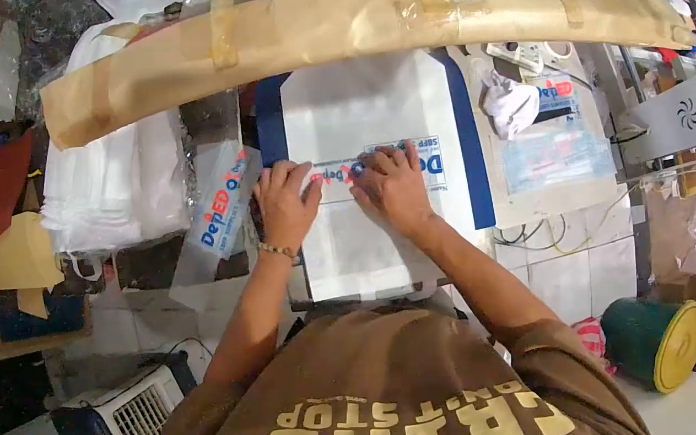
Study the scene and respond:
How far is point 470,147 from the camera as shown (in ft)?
1.82

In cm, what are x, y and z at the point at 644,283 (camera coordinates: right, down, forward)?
(158.2, 40.1, 127.7)

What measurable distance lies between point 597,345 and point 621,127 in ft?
3.50

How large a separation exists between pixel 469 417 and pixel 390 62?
1.810 feet

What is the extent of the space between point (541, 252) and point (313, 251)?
1.14 meters

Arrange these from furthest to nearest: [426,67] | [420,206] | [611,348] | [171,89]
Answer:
[611,348], [426,67], [420,206], [171,89]

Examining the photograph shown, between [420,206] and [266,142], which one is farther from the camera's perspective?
[266,142]

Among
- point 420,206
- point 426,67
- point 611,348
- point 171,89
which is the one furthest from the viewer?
point 611,348

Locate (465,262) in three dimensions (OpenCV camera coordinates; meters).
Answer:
(0.161, 0.064, 0.448)

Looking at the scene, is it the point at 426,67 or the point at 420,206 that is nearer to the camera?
the point at 420,206

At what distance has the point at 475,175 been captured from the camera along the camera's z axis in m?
0.56

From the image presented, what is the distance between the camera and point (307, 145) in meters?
0.56

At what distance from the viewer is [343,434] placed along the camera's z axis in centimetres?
22.8

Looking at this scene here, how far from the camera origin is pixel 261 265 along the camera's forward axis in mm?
470

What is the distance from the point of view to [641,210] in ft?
4.22

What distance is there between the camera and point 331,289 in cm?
56.0

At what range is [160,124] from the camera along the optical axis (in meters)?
0.60

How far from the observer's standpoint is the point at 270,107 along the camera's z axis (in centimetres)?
55.7

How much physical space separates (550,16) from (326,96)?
46.7cm

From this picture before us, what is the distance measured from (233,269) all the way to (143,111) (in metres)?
0.59

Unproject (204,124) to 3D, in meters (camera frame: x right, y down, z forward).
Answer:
(-0.324, -0.201, 0.689)

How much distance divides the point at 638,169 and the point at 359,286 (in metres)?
0.90

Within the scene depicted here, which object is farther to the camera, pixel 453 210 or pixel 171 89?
pixel 453 210
